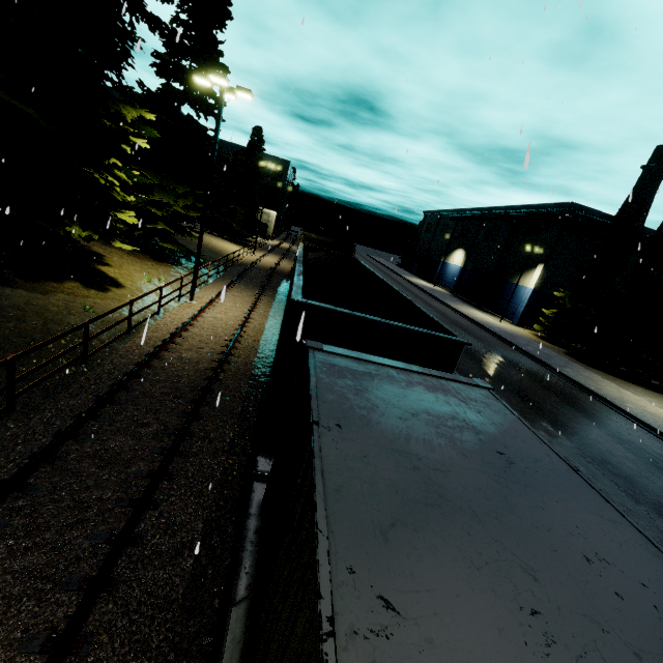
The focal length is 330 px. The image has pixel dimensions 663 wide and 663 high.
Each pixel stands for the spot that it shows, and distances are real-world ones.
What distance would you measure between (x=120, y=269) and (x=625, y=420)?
28891 millimetres

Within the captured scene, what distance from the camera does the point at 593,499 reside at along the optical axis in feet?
8.45

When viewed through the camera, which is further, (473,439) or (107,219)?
(107,219)

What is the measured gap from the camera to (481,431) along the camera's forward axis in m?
3.14

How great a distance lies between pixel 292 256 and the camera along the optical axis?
4897 centimetres

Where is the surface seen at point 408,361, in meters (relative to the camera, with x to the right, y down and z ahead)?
(1.30, 0.50, 5.58)

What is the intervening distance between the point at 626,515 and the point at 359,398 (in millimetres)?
2174

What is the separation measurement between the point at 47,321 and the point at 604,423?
82.0 ft

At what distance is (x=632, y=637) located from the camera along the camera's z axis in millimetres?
1570

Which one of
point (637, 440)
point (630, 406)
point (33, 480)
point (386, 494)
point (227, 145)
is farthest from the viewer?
point (227, 145)

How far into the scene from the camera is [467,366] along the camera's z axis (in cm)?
2075

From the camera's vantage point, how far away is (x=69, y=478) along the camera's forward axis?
19.9 ft

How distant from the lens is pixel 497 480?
247 centimetres

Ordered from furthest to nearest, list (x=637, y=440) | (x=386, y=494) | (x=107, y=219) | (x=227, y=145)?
1. (x=227, y=145)
2. (x=637, y=440)
3. (x=107, y=219)
4. (x=386, y=494)

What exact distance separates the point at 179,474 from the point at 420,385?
219 inches

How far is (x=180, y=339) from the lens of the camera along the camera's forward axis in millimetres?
12625

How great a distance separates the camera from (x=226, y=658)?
3104 mm

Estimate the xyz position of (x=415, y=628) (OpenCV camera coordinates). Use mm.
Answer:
(343, 1206, 1347)

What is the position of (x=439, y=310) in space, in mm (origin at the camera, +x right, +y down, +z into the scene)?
(12971, -2544, 39719)

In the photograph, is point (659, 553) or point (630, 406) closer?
point (659, 553)

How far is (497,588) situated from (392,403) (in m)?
1.68

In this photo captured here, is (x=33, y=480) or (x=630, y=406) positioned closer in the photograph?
(x=33, y=480)

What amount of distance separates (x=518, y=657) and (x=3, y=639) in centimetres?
576
